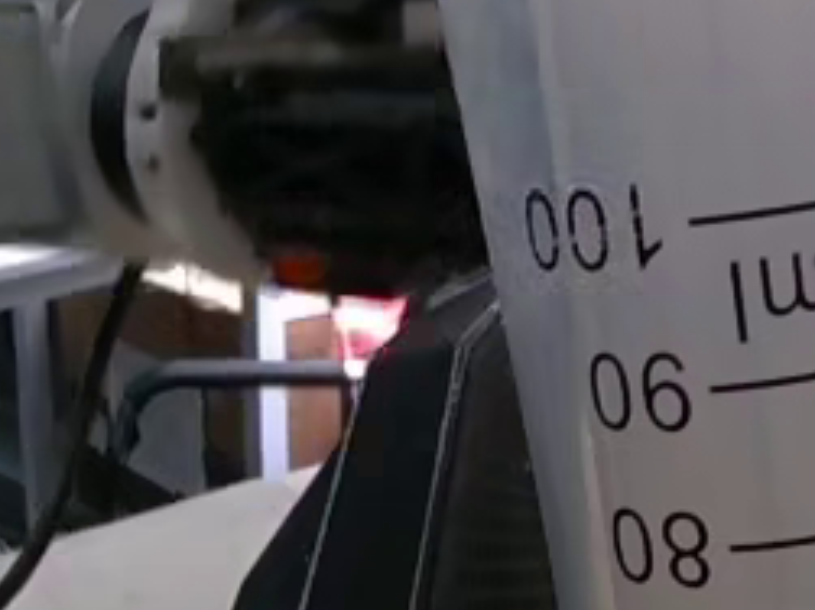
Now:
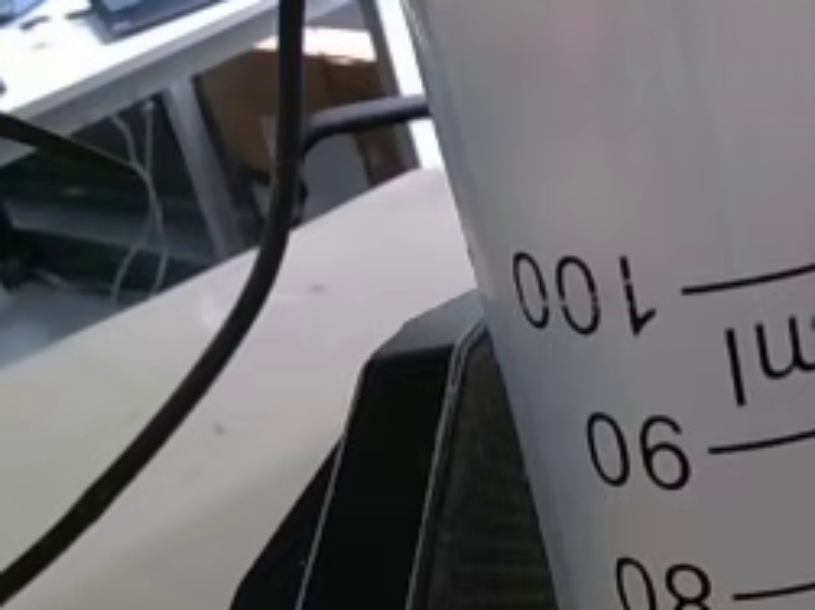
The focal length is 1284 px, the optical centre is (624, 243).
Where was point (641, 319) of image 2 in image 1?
moved
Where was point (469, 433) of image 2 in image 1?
on the gripper
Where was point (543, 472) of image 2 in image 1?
on the gripper
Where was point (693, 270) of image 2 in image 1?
moved
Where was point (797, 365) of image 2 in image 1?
moved
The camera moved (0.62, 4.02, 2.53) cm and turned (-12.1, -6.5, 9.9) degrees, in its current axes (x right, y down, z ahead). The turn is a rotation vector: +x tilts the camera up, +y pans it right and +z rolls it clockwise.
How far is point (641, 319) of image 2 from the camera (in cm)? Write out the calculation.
Same point in image 1: it moved, so can't triangulate
Depth ≈ 7.4 cm
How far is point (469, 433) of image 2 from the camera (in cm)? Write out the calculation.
Same point in image 1: it moves with the camera, so can't triangulate
Depth ≈ 7.6 cm
